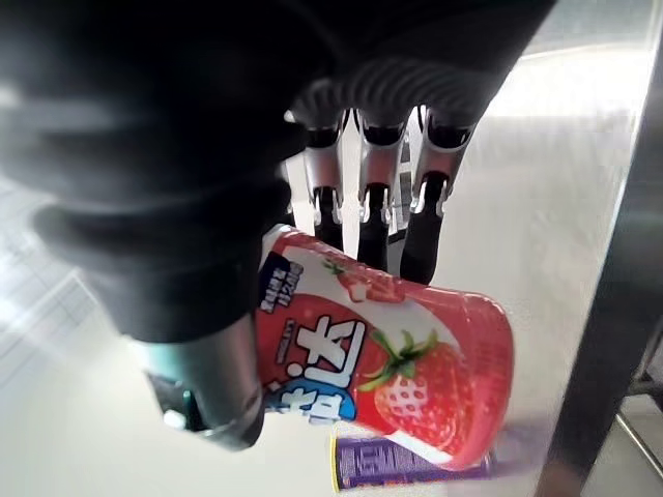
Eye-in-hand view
depth of pixel [470, 60] = 6.7 cm.
distance from camera to pixel [41, 84] = 3.9 cm.
depth reading for pixel [104, 201] = 4.8 cm.
farther of pixel [531, 328] and pixel [162, 342] = Pixel [531, 328].
pixel [637, 260] camera depth = 15.6 cm.
distance from camera to pixel [318, 174] = 14.7 cm.
dist pixel [162, 342] to pixel [318, 174] = 10.4 cm.
